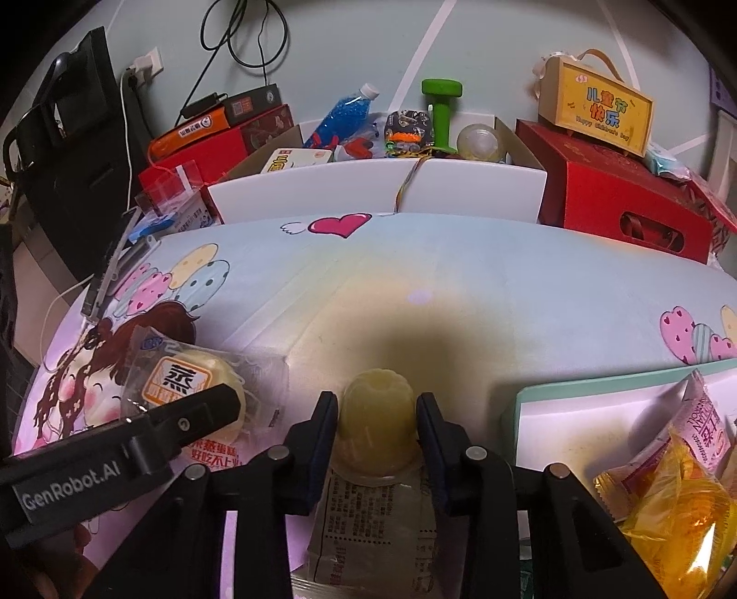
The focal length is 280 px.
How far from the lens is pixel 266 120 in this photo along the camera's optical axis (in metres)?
0.400

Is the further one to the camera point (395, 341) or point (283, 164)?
point (283, 164)

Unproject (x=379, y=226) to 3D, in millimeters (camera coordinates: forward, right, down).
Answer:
(237, 6, -86)

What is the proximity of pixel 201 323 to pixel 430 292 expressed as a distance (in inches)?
6.88

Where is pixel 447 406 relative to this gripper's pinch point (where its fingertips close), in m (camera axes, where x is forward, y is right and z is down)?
(0.008, 0.037, 0.005)

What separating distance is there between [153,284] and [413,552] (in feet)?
1.097

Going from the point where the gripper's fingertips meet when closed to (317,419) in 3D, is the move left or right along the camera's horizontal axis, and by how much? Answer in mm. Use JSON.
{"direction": "left", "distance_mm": 22}

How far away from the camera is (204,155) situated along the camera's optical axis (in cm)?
36.7

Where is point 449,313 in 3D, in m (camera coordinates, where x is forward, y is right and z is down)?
(0.173, 0.048, -0.007)

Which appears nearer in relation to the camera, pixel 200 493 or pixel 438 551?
pixel 200 493

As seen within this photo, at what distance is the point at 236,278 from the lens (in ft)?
0.721

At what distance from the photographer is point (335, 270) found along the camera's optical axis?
0.683ft

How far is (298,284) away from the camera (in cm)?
20.4

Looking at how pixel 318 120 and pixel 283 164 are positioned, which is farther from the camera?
pixel 318 120

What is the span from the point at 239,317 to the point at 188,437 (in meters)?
0.118

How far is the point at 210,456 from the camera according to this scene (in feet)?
0.340

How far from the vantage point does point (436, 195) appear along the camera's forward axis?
265 millimetres

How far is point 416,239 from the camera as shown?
221mm

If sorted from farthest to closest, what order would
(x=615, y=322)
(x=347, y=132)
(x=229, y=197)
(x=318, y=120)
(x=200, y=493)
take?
(x=318, y=120) → (x=347, y=132) → (x=229, y=197) → (x=615, y=322) → (x=200, y=493)

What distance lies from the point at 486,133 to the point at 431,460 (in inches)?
14.17

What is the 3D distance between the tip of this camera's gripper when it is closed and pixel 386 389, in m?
0.024

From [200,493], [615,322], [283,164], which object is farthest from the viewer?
[283,164]

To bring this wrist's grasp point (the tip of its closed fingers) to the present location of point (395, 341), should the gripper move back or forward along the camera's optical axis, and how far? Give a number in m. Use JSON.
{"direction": "forward", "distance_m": 0.036}

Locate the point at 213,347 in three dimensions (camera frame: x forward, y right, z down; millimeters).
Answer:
(178, -114, 16)

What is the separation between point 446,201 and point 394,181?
57 millimetres

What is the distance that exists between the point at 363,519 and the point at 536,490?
0.069 m

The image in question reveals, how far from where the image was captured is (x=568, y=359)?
14.1cm
